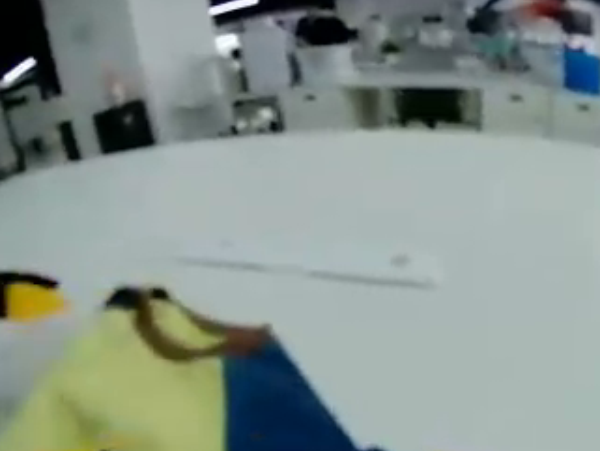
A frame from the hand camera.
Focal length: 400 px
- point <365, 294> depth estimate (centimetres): 33.5
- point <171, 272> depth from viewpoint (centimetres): 41.8
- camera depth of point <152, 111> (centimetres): 258.6
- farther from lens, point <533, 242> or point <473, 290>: point <533, 242>
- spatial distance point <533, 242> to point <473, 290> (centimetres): 12.5
